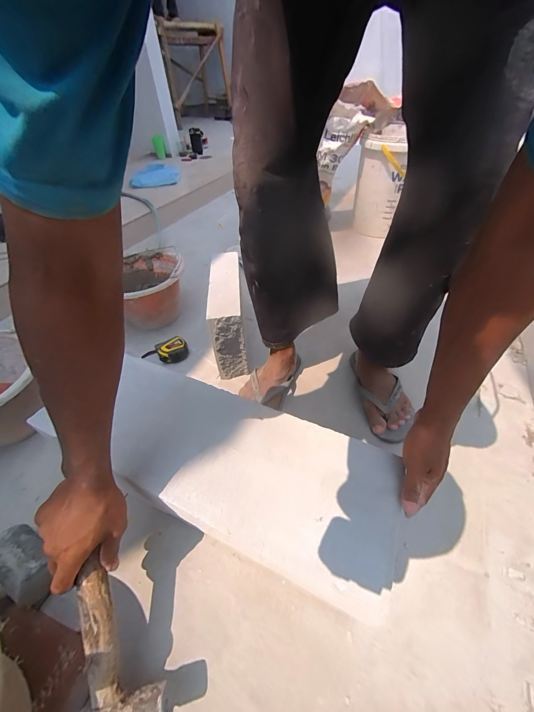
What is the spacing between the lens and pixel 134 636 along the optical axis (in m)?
0.41

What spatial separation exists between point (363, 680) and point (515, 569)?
0.28 metres

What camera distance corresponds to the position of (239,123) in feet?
1.23

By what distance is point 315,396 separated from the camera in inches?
27.00

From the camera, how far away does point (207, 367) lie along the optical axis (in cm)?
75.5

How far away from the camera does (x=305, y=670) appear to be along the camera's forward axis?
0.38m

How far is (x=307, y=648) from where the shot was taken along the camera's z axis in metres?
0.39

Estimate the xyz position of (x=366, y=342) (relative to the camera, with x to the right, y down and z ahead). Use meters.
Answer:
(0.215, -0.029, 0.621)

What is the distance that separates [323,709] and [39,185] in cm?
61.3

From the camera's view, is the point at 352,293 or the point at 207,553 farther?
the point at 352,293

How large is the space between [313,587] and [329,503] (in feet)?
0.30

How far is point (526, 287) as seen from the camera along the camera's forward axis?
25.3cm

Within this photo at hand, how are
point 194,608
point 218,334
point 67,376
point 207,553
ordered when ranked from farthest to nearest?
1. point 218,334
2. point 207,553
3. point 194,608
4. point 67,376

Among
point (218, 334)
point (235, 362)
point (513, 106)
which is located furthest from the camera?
point (235, 362)

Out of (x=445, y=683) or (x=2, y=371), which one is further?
(x=2, y=371)

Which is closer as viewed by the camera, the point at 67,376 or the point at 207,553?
the point at 67,376

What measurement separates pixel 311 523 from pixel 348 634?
0.19 metres

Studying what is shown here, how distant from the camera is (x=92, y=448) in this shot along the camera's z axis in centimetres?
30.0

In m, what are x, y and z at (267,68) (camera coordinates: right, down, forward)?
(0.001, -0.348, 0.346)

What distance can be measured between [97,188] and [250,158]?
0.26m

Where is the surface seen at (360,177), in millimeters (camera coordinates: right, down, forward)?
(383, -730, 1169)

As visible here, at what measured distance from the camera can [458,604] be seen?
413 millimetres

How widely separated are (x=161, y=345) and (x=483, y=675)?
80.5 cm
